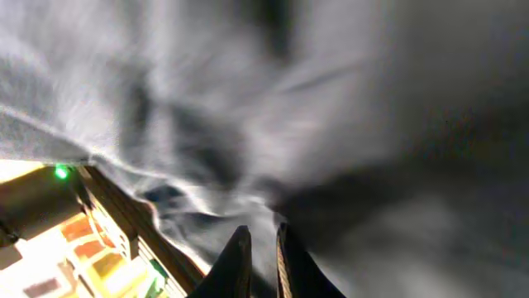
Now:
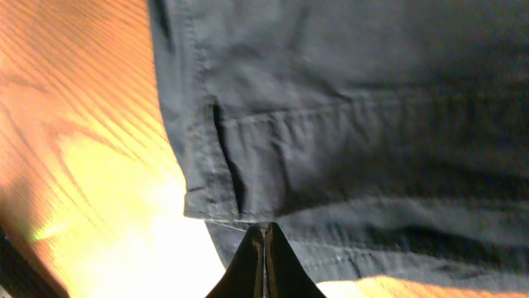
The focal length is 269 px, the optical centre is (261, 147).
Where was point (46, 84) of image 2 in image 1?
out of view
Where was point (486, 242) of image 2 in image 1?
out of view
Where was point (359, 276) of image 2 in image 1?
out of view
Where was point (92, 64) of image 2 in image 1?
out of view
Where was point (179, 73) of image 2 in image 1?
out of view
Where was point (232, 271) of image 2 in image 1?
on the gripper
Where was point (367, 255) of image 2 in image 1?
out of view
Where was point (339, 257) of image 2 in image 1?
out of view
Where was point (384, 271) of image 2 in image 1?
out of view
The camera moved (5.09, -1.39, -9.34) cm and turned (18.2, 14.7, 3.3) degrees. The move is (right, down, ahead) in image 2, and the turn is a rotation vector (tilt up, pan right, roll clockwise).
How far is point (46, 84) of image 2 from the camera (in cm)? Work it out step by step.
In image 1: out of view, so can't triangulate
Estimated depth: about 22.0 cm
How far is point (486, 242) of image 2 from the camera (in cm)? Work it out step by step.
In image 1: out of view, so can't triangulate
Estimated depth: about 12.0 cm
